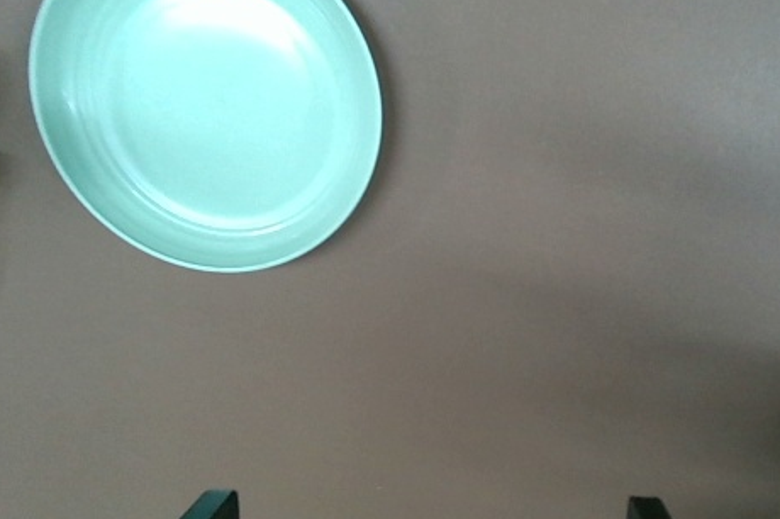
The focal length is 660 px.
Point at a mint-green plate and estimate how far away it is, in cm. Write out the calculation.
Pixel: (204, 83)
Opposite edges: (31, 94), (378, 94)
Apparent size = 378 − 31 = 347 px
Real size ≈ 19.6 cm
Distance from the camera = focal length × real size ÷ apparent size = 660 × 19.6 ÷ 347 = 37.3 cm
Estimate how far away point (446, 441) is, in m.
0.49
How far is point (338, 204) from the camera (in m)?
0.41
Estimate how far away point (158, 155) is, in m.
0.40
